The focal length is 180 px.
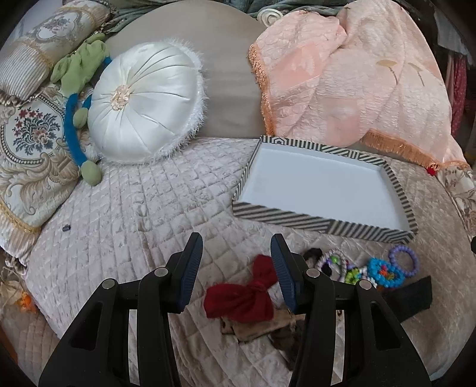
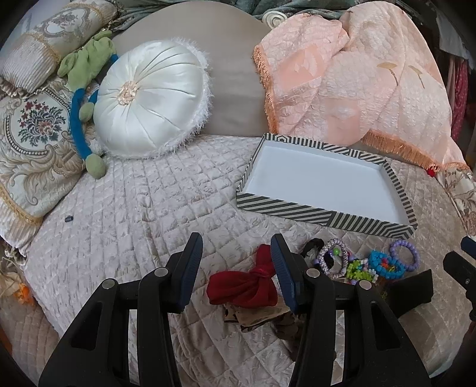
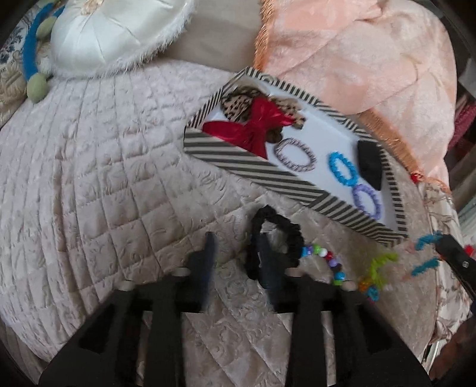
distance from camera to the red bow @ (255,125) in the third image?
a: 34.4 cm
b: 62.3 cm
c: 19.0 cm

c: 19.0 cm

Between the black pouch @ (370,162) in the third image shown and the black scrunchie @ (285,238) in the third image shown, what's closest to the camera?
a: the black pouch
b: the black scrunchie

b: the black scrunchie

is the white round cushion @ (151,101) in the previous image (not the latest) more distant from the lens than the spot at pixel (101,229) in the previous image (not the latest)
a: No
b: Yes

b: Yes

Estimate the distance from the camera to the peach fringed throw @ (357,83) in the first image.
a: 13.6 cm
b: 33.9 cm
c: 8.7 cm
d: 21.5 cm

b: 33.9 cm

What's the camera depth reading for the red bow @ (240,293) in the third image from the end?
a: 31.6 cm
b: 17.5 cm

b: 17.5 cm

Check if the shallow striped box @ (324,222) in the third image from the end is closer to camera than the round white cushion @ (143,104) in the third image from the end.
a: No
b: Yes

b: Yes

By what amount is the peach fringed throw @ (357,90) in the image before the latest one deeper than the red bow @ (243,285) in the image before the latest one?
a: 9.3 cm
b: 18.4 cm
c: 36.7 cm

b: 18.4 cm

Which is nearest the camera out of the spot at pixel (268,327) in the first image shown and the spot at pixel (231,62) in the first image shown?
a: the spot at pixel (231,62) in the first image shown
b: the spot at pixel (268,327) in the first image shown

b: the spot at pixel (268,327) in the first image shown

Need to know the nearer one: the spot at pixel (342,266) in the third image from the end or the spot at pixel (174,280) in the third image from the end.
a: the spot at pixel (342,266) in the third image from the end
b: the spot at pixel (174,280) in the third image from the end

b: the spot at pixel (174,280) in the third image from the end

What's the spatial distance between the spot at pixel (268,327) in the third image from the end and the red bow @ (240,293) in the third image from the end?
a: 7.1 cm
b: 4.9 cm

b: 4.9 cm

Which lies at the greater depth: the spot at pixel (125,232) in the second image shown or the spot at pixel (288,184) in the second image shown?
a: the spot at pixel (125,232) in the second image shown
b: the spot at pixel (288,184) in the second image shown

b: the spot at pixel (288,184) in the second image shown

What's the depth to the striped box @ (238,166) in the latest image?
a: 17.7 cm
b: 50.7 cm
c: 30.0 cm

a: 17.7 cm

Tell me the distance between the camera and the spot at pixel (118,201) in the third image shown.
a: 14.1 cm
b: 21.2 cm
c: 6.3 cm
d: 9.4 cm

a: 14.1 cm

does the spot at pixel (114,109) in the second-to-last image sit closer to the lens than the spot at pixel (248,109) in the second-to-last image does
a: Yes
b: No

a: Yes

